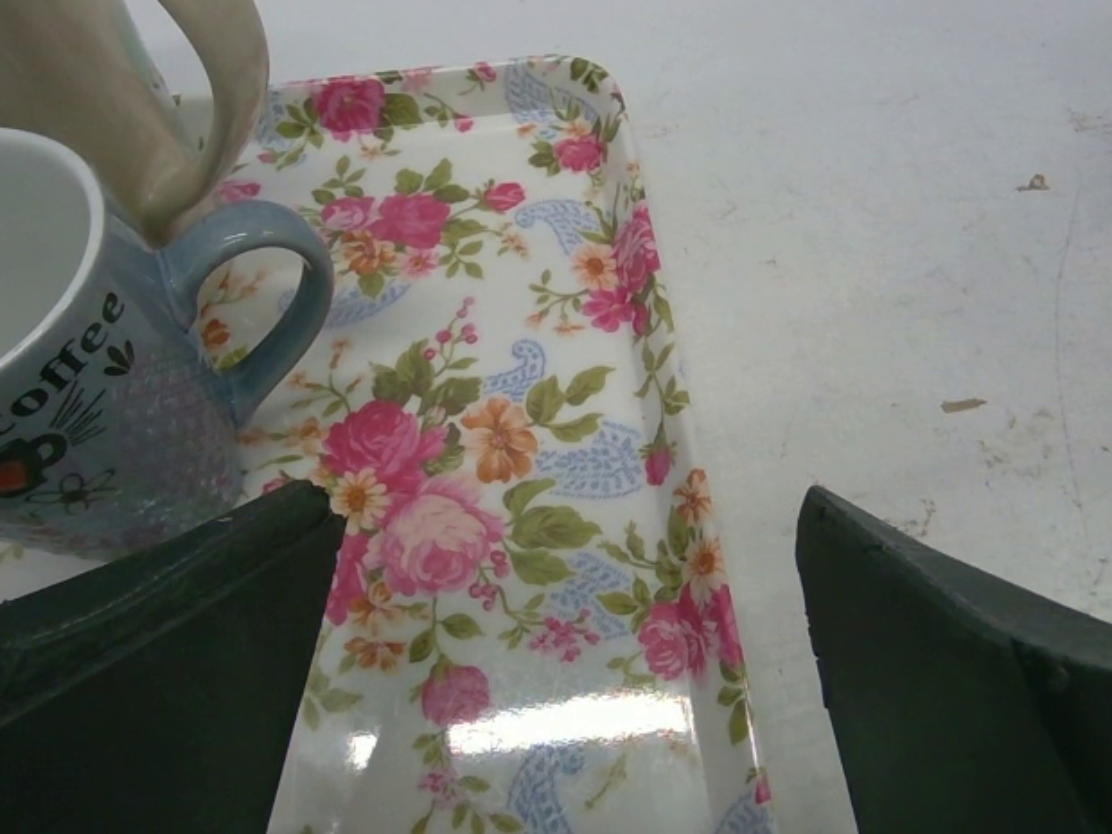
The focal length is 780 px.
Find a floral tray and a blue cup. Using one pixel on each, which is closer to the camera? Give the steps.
Floral tray: pixel (529, 689), depth ≈ 18.1 cm
Blue cup: pixel (36, 412), depth ≈ 12.9 cm
Compare the depths: 12.9 < 18.1
Closer to the camera: blue cup
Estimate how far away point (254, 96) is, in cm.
15.9
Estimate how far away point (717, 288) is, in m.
0.238
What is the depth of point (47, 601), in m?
0.087
